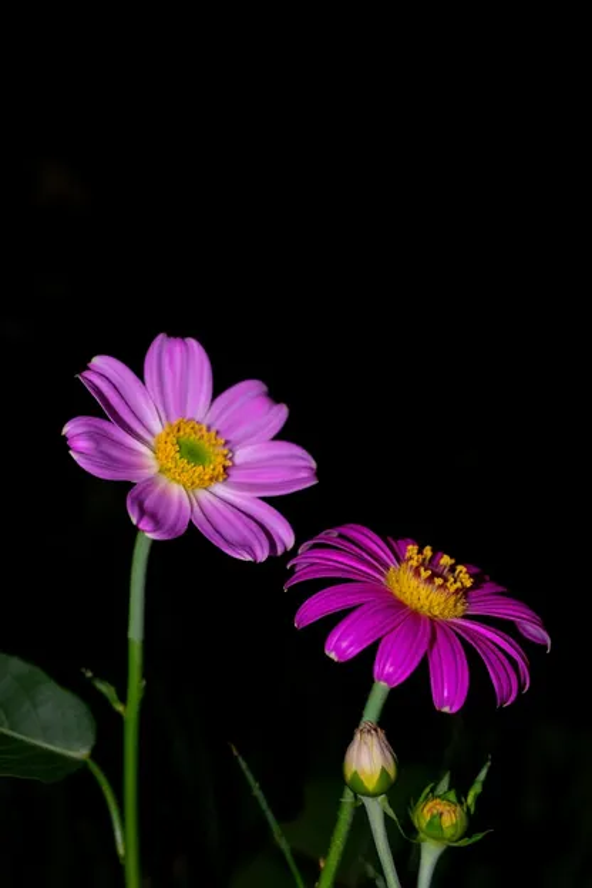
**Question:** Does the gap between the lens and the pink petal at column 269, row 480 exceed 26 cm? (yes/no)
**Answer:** Yes

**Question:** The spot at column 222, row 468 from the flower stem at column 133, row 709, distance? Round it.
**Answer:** 8 cm

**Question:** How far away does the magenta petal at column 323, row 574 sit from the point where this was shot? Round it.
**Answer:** 44 cm

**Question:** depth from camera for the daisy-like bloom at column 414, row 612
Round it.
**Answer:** 45 cm

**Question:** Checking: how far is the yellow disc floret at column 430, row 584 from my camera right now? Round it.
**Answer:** 46 cm

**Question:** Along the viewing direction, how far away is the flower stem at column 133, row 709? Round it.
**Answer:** 42 cm

